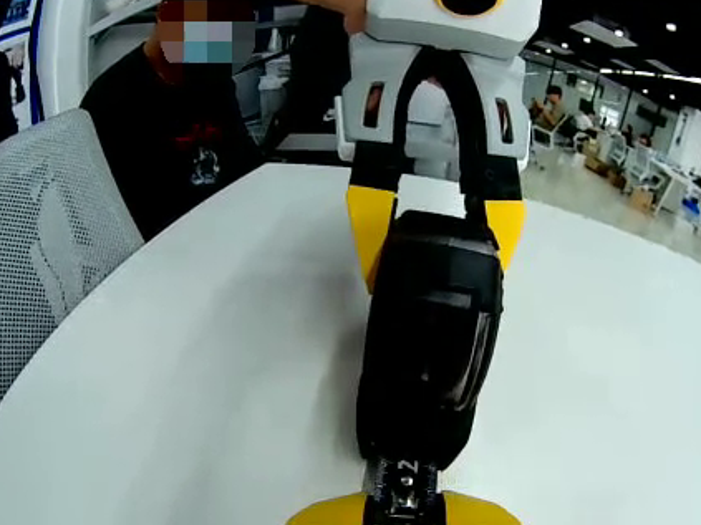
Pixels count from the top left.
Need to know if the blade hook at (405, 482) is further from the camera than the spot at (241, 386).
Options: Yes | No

No

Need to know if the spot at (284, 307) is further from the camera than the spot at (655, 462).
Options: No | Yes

Yes

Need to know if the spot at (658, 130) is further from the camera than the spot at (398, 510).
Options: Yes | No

Yes

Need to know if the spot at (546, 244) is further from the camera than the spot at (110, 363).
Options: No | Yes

Yes

